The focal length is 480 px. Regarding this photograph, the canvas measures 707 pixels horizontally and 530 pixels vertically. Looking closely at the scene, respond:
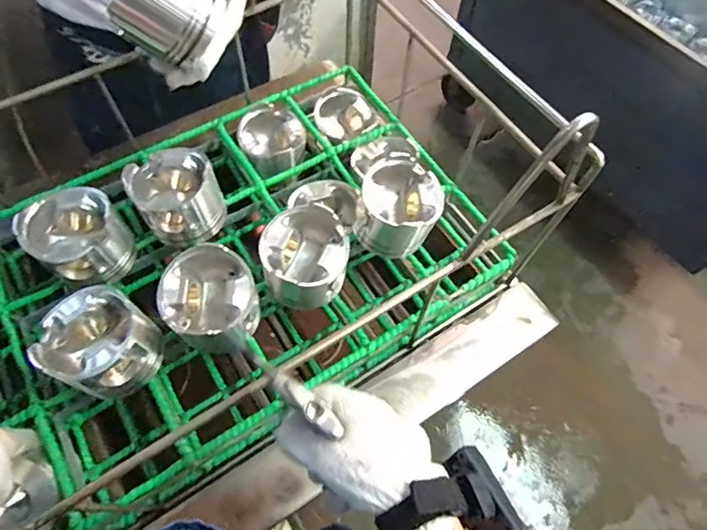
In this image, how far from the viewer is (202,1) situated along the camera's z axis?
0.52 m

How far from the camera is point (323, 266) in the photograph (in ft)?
1.99

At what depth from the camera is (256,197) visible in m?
0.77

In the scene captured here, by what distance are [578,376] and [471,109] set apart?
992mm

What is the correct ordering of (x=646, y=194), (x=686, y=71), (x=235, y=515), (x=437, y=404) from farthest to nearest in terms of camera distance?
(x=646, y=194) → (x=686, y=71) → (x=437, y=404) → (x=235, y=515)

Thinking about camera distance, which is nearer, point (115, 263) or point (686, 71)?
point (115, 263)

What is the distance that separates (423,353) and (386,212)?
0.22 m

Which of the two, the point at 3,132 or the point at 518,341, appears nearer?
the point at 518,341

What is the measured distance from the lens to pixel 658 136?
1.42m

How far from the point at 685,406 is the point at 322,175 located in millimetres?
1367

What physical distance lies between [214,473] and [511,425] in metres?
0.97

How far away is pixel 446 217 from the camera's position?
859 millimetres

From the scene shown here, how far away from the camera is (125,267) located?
0.68 metres

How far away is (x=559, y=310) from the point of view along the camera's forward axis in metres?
1.52

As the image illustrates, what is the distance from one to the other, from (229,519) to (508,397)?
105.3 cm

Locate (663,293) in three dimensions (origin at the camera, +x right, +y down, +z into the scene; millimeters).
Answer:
(1225, 112, 1897)

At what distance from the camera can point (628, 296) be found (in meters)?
1.59

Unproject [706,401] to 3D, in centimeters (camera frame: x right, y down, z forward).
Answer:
(105.5, 40.7, 143.4)

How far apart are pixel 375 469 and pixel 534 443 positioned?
46.22 inches

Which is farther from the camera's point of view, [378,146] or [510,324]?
[378,146]

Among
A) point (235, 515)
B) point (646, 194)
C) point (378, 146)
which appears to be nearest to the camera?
point (235, 515)

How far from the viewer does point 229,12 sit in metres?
0.56

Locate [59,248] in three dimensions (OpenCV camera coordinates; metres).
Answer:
(-0.375, -0.021, 0.613)
